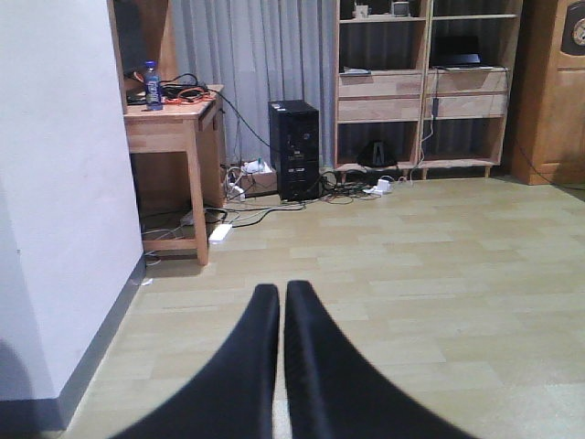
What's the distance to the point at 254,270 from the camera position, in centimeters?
210.3 centimeters

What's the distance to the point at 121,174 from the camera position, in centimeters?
182.5 centimeters

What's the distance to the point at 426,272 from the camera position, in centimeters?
204.9 centimeters

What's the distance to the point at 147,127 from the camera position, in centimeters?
195.2 centimeters

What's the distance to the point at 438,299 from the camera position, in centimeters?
183.8 centimeters

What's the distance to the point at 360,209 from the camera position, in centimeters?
281.0 centimeters

